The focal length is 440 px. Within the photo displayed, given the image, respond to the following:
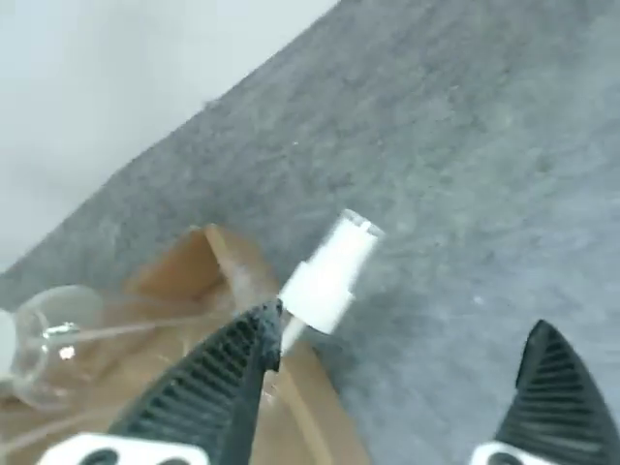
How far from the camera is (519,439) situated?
3.06 inches

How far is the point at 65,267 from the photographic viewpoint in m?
0.28

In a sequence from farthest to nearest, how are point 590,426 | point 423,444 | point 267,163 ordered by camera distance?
point 267,163
point 423,444
point 590,426

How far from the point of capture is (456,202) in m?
0.19

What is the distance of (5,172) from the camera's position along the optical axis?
24.4cm

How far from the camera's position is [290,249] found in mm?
217

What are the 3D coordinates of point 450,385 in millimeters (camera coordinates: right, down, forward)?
(51, 59, 170)

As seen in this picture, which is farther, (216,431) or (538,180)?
(538,180)

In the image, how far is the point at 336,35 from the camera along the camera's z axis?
9.42 inches

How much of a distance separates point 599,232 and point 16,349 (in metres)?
0.19

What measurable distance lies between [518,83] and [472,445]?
148 millimetres

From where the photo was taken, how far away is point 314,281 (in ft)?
0.49

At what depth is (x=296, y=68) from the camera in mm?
245

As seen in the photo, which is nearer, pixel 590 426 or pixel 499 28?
pixel 590 426

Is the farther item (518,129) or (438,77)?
(438,77)

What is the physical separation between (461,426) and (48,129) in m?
0.25

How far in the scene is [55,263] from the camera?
290mm

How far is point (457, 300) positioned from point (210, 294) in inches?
4.48

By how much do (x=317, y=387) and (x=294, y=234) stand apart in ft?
0.25

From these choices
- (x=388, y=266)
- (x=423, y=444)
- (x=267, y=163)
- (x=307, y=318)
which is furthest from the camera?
(x=267, y=163)

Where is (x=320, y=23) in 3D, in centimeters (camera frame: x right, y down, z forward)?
(0.0, -11.8, 24.6)

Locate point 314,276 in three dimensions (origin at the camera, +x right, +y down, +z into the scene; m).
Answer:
(-0.002, 0.015, 0.149)

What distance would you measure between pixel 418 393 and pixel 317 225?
88mm
